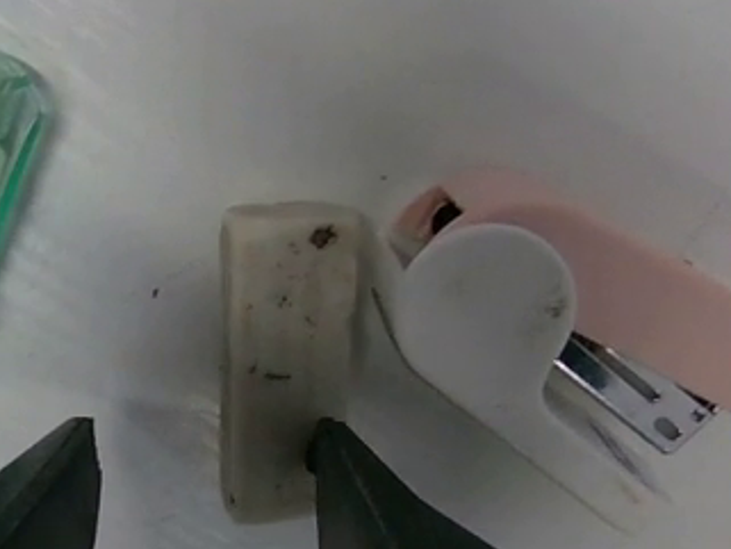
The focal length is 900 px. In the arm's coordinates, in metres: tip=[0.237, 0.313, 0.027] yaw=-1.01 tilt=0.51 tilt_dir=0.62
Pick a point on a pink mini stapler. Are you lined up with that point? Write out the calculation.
Pink mini stapler: pixel (561, 329)
Where the gripper would land: (208, 411)
Error right in the image ≈ 0.052 m
Error up in the image ≈ 0.025 m
Image right, in the arm's axes = (cos(yaw), sin(yaw)) = (cos(-1.01), sin(-1.01)) = (0.532, -0.847)
Image up, in the arm's axes = (-sin(yaw), cos(yaw)) = (0.847, 0.532)
Move = error right × image right + error up × image up = 0.052 × (0.532, -0.847) + 0.025 × (0.847, 0.532) = (0.049, -0.031) m
Goal = tip + move = (0.237, 0.313) + (0.049, -0.031) = (0.286, 0.282) m
Length of the move = √(0.049² + (-0.031)²) = 0.058 m
Lined up (within 0.02 m)? 0.058 ≥ 0.02, so no
